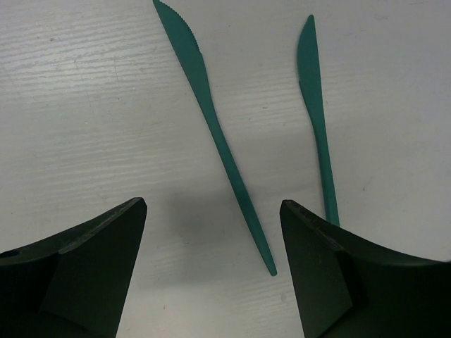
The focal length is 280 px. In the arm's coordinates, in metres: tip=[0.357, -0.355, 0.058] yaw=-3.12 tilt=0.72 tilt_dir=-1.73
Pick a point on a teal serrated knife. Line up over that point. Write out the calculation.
Teal serrated knife: at (182, 39)
Spot straight below the gripper: (206, 190)
Error right in the image ≈ -0.015 m
Error up in the image ≈ 0.091 m
Image right, in the arm's axes = (cos(yaw), sin(yaw)) = (cos(-3.12), sin(-3.12)) = (-1.000, -0.022)
Image up, in the arm's axes = (-sin(yaw), cos(yaw)) = (0.022, -1.000)
Move = error right * image right + error up * image up = -0.015 * (-1.000, -0.022) + 0.091 * (0.022, -1.000) = (0.017, -0.091) m
Goal = tip + move = (0.357, -0.355) + (0.017, -0.091) = (0.374, -0.446) m
Length of the move = sqrt(0.017^2 + (-0.091)^2) = 0.093 m
Lined up before the move (within 0.02 m)? 0.093 >= 0.02, so no
